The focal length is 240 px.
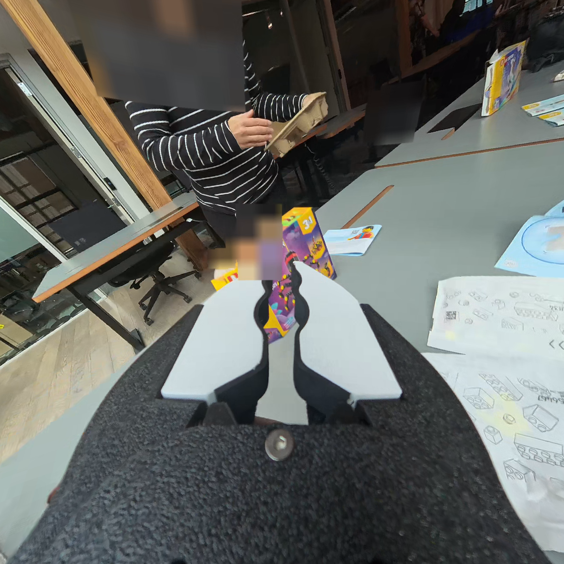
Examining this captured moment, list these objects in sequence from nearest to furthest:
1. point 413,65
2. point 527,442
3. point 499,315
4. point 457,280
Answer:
point 527,442 < point 499,315 < point 457,280 < point 413,65

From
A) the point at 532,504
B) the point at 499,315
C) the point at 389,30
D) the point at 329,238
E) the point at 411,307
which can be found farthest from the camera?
the point at 389,30

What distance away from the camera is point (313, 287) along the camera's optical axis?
0.104 m

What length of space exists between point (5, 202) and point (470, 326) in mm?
3898

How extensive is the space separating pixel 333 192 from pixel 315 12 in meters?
4.164

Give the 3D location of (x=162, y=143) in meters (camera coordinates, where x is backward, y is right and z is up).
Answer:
(-0.699, -0.352, 0.410)

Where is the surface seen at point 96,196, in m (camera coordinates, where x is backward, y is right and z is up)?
(-3.422, -2.683, 1.243)

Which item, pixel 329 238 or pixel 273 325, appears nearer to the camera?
pixel 273 325

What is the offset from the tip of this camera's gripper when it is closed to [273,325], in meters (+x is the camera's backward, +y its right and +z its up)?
(-0.220, -0.012, -0.077)

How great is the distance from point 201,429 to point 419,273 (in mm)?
396

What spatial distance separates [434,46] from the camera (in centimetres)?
407.4

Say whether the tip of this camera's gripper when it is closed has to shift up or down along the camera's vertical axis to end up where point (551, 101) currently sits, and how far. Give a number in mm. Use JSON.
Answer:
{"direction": "up", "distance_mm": 506}

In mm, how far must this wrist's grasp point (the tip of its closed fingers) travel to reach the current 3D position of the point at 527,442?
230

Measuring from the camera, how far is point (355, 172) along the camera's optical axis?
3167 millimetres

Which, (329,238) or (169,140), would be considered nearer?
(329,238)

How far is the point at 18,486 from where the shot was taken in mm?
353

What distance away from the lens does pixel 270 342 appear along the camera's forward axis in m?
0.377

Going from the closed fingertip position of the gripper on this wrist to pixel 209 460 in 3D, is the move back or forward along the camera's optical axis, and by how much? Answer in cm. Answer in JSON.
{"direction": "back", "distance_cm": 9.6}

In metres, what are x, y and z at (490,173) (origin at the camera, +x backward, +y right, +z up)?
(-0.512, 0.450, 0.234)

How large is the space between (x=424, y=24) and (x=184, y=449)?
6344 millimetres

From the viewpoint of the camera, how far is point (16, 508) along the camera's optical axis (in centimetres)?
32.6

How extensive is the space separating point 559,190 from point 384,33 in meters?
6.370

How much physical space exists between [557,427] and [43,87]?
4145 millimetres

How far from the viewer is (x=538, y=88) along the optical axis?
803mm

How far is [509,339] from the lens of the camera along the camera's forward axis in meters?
0.241

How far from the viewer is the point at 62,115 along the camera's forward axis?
2596mm
